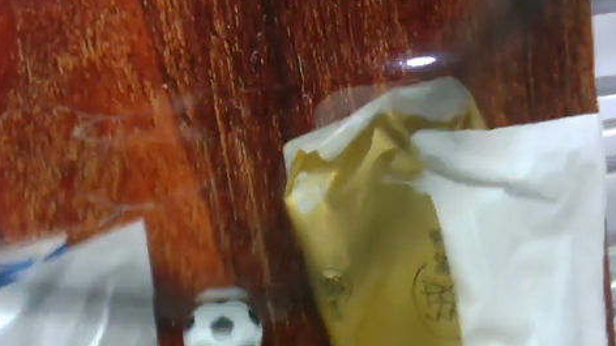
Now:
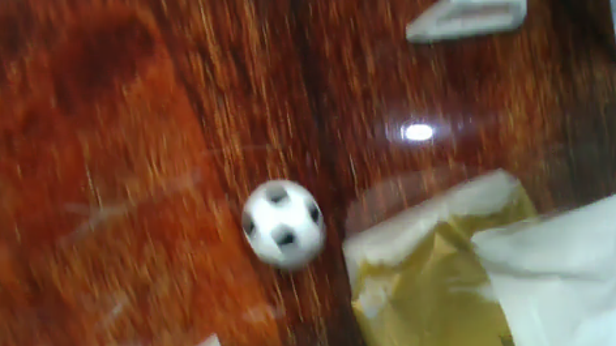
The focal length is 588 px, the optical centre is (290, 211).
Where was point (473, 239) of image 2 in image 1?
[413, 137]
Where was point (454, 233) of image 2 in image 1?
[394, 128]
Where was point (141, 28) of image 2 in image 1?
out of view
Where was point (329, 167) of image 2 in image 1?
[275, 62]
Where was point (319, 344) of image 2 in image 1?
[252, 247]
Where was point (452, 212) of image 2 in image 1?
[394, 107]
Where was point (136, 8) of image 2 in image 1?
out of view
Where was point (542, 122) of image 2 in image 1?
[501, 36]
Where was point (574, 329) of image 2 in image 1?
[515, 248]
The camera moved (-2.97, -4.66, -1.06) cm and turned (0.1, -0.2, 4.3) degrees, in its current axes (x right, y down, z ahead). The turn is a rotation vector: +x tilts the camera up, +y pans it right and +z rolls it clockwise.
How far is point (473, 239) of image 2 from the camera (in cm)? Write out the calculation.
In image 1: (413, 137)
Lens distortion: small
With the camera's turn undone = (413, 137) rotated by (-0.1, 0.2, -4.3) degrees = (409, 129)
Disparity in y = 129 − 239 = -110 px
Pixels from centre = 129 − 211 = -82 px
Depth = (focal length × move down − pixels from centre × move ahead) ÷ disparity = (588 × (-4.66) − (-82) × (-1.06)) ÷ (-110) = (-2740.08 − 86.92) ÷ (-110) = -2827 ÷ (-110) = 25.7 cm
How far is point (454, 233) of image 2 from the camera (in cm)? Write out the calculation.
In image 1: (394, 128)
Lens distortion: small
With the camera's turn undone = (394, 128) rotated by (-0.1, 0.2, -4.3) degrees = (390, 121)
Disparity in y = 121 − 233 = -112 px
Pixels from centre = 121 − 211 = -90 px
Depth = (focal length × move down − pixels from centre × move ahead) ÷ disparity = (588 × (-4.66) − (-90) × (-1.06)) ÷ (-112) = (-2740.08 − 95.4) ÷ (-112) = -2835.48 ÷ (-112) = 25.3 cm
